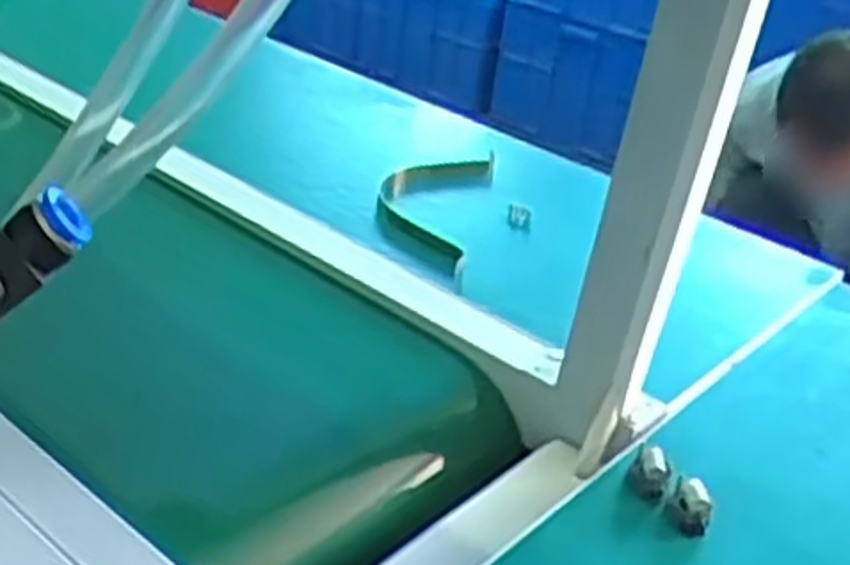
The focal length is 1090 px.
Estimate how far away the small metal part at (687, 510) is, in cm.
63.8
